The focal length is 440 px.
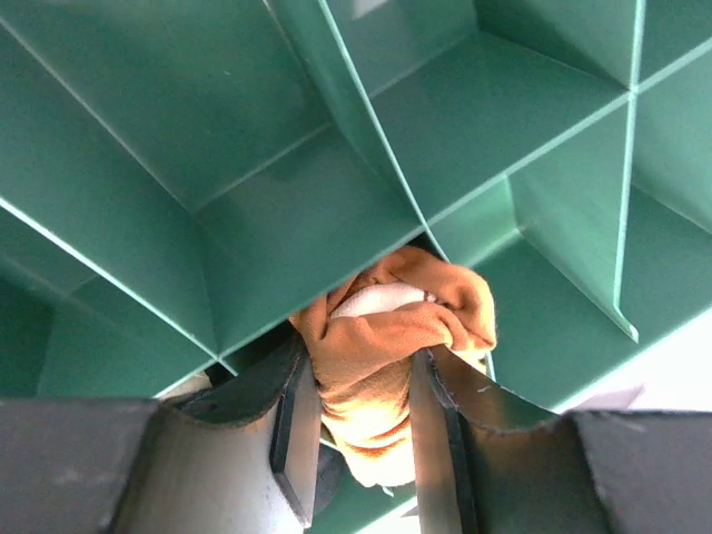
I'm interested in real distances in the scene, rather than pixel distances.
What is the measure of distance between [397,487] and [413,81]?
0.486ft

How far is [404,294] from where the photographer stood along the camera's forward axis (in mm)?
125

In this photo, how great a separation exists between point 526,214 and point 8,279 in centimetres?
19.9

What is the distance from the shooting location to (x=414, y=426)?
0.355 feet

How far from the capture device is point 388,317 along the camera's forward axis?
119 millimetres

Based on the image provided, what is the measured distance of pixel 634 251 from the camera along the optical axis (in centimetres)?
17.8

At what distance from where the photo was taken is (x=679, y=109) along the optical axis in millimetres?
166

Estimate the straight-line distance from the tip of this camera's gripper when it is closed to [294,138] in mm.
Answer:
69

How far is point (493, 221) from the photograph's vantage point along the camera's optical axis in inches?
7.98

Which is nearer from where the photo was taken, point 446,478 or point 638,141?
point 446,478

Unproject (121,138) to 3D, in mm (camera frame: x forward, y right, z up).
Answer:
(132, -74, 40)

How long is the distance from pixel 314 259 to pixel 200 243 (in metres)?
0.047

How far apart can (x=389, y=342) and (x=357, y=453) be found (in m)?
0.041

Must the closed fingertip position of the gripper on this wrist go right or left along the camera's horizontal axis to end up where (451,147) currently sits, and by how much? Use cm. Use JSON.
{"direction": "right", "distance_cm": 2.5}

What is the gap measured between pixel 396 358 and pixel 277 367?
0.033 m

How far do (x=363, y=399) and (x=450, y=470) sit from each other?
0.060 meters

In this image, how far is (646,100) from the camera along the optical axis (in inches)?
7.02

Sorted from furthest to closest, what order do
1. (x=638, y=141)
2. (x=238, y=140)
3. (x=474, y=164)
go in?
1. (x=638, y=141)
2. (x=238, y=140)
3. (x=474, y=164)

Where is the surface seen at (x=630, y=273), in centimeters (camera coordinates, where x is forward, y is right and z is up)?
(17.3, 10.8, -0.2)

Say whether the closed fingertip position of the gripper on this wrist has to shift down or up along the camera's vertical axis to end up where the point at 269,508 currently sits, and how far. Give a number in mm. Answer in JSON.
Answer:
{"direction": "down", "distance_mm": 20}

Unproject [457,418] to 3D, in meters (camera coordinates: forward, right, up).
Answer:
(0.063, 0.014, -0.022)

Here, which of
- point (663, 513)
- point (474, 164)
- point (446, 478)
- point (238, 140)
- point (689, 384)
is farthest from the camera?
point (689, 384)

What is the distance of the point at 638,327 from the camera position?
0.161 m

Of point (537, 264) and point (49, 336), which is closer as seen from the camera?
point (49, 336)

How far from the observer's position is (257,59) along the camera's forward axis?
13.1 centimetres

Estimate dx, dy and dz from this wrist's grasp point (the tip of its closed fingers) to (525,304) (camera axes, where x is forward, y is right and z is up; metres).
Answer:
(0.036, 0.069, 0.004)

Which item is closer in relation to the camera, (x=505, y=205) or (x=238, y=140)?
(x=238, y=140)
